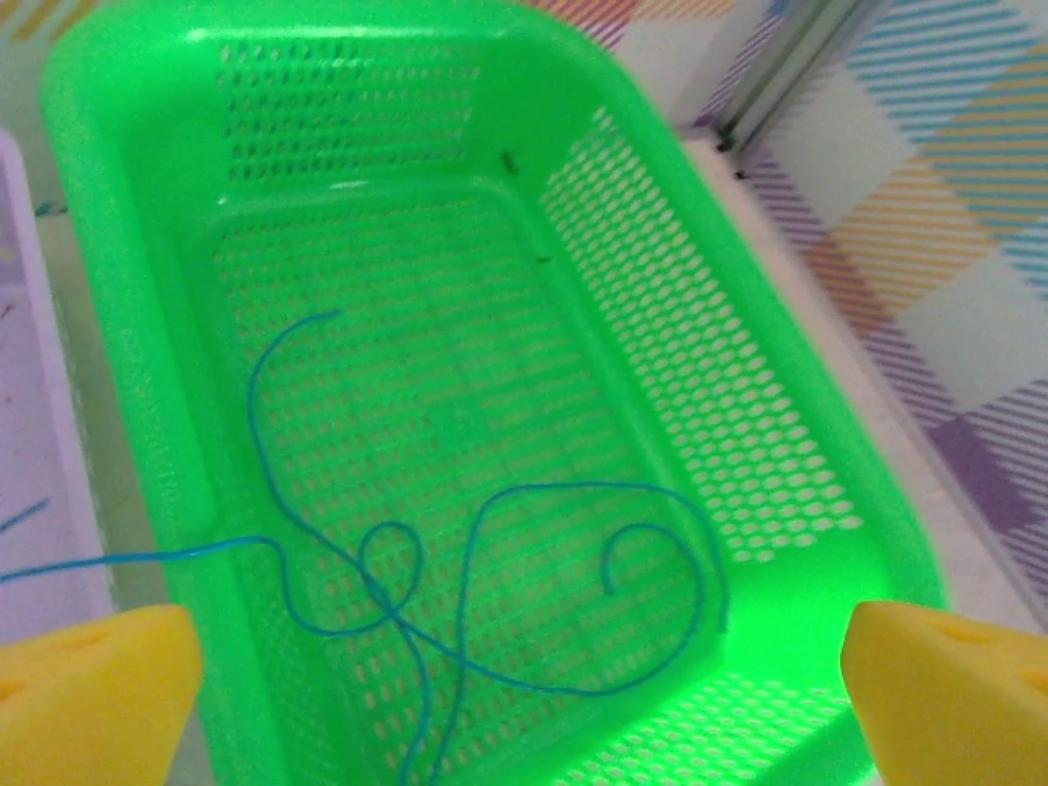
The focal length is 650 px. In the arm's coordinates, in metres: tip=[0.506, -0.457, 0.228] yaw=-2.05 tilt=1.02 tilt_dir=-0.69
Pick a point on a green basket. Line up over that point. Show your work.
Green basket: at (449, 172)
Going straight down, the gripper lands at: (356, 723)
Offset right in the picture ≈ 0.018 m
Offset up in the picture ≈ 0.295 m
Picture right, in the arm's axes = (cos(yaw), sin(yaw)) = (cos(-2.05), sin(-2.05)) = (-0.461, -0.887)
Picture up, in the arm's axes = (-sin(yaw), cos(yaw)) = (0.887, -0.461)
Move = offset right · picture right + offset up · picture up = 0.018 · (-0.461, -0.887) + 0.295 · (0.887, -0.461) = (0.253, -0.152) m
New position = tip + move = (0.506, -0.457) + (0.253, -0.152) = (0.759, -0.609) m
Distance to move = √(0.253² + (-0.152)²) = 0.295 m
Lined up to begin with (within 0.02 m)? 0.295 ≥ 0.02, so no
